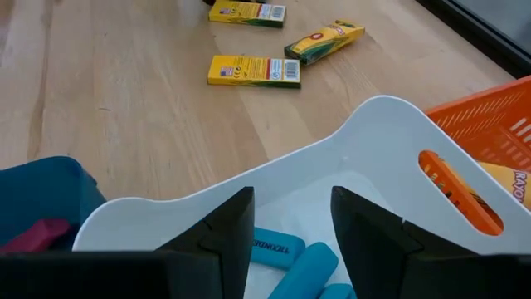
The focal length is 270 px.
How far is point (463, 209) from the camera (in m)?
0.156
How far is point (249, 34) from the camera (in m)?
0.334
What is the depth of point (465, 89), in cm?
28.8
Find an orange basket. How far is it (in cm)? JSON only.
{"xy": [485, 120], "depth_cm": 23.3}
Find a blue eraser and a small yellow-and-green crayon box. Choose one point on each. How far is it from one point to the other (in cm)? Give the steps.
Blue eraser: at (279, 247), depth ≈ 17.9 cm
Small yellow-and-green crayon box: at (229, 12), depth ≈ 34.5 cm
Difference across the image ≈ 25.1 cm
Depth difference = 34.5 − 17.9 = 16.6 cm
Total distance = √(difference across the image² + depth difference²) = √(25.1² + 16.6²) = 30.1 cm
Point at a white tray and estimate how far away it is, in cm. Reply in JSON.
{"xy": [363, 159], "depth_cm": 21.2}
